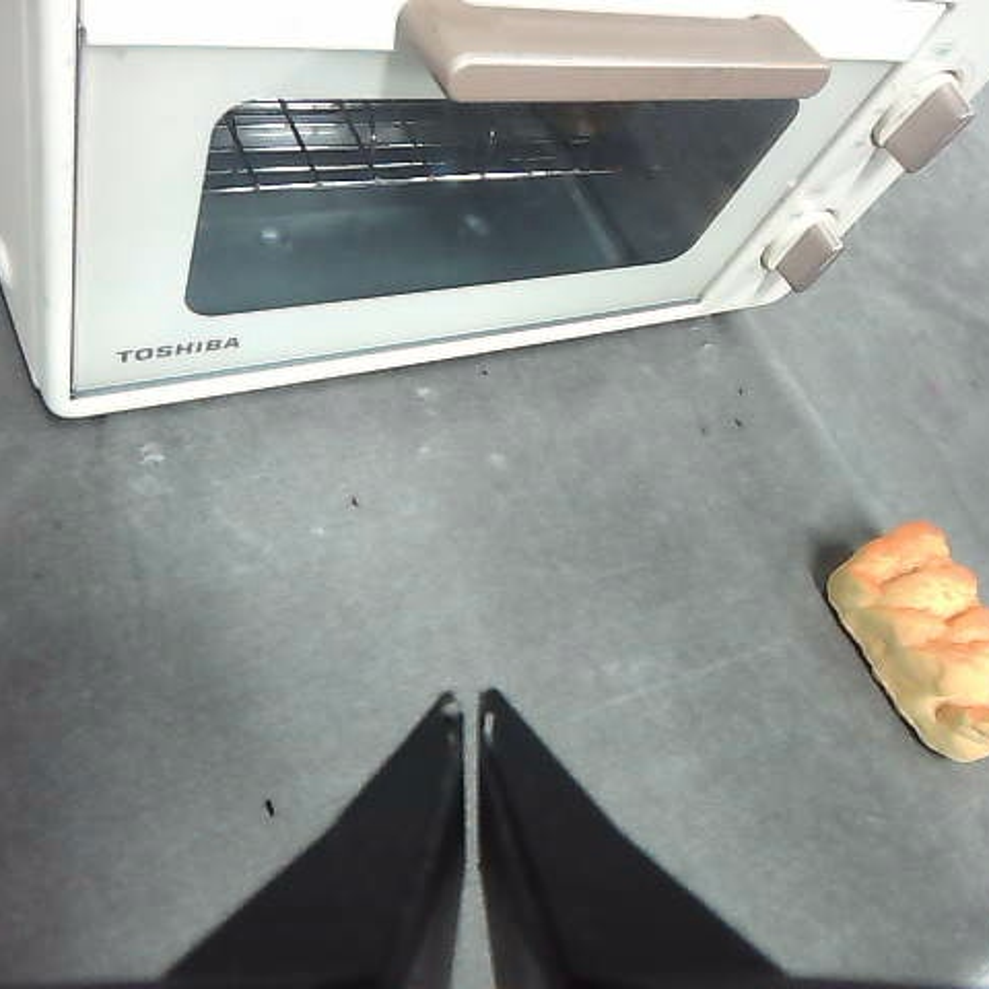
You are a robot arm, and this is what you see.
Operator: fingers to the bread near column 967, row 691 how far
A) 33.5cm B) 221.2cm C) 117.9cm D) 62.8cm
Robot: A
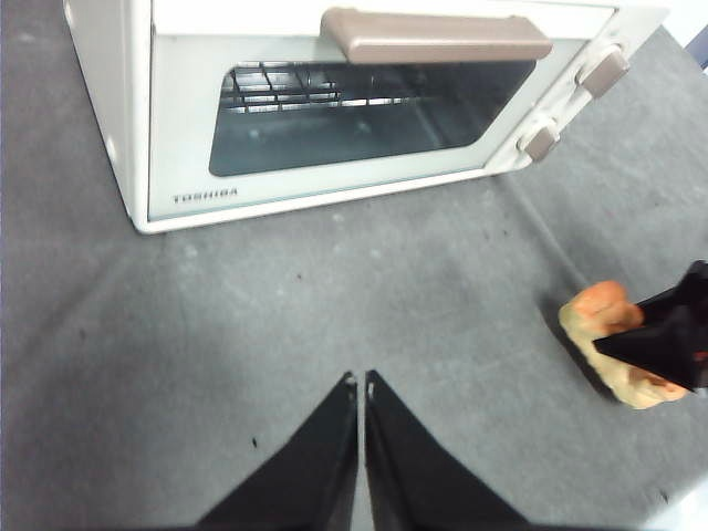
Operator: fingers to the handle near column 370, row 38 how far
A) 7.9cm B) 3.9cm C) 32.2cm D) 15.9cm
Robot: D
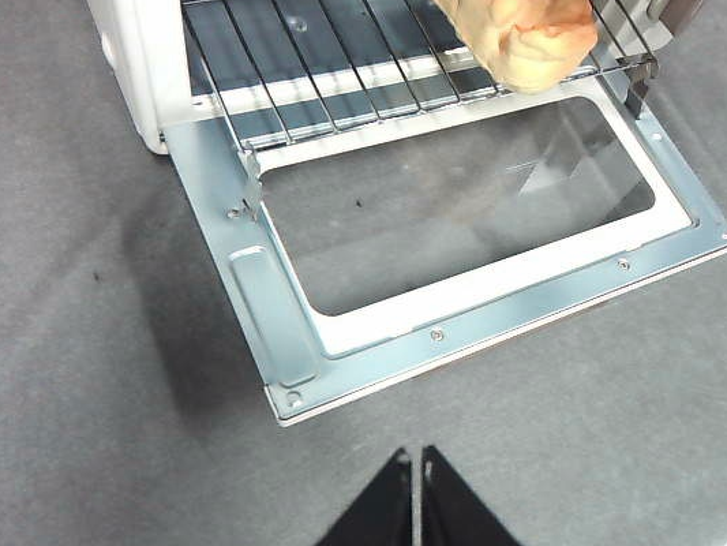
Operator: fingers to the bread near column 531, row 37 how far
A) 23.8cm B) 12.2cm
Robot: A
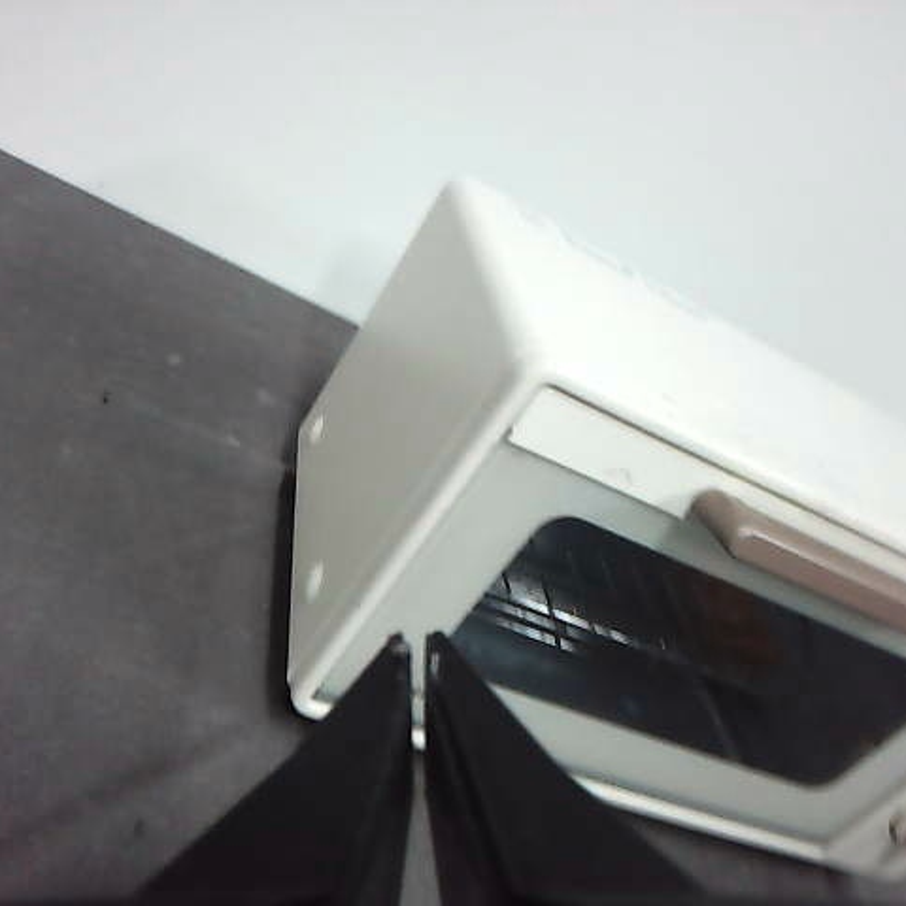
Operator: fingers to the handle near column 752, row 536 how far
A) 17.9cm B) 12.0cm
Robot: A
